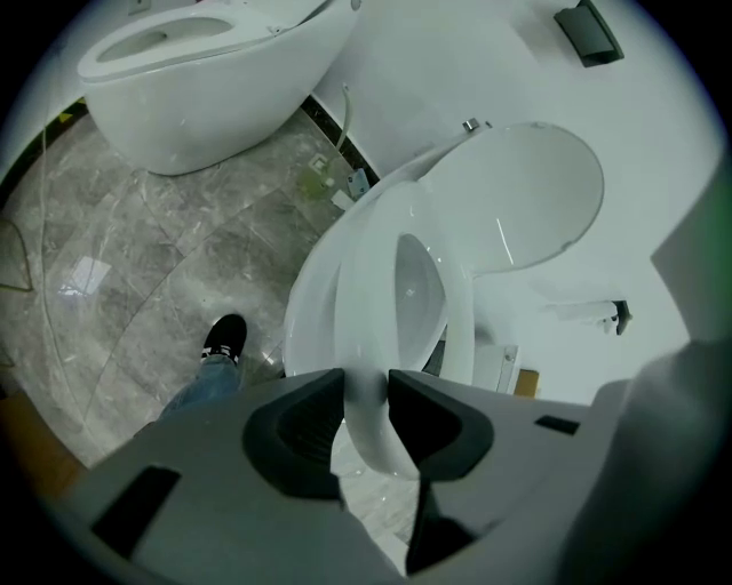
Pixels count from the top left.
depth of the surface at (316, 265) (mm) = 229
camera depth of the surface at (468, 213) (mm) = 363
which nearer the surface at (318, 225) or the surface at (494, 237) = surface at (494, 237)
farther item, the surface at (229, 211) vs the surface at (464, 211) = surface at (229, 211)
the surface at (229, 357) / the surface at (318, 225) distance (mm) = 556
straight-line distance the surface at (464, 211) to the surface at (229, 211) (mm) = 706
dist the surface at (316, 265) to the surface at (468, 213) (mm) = 381
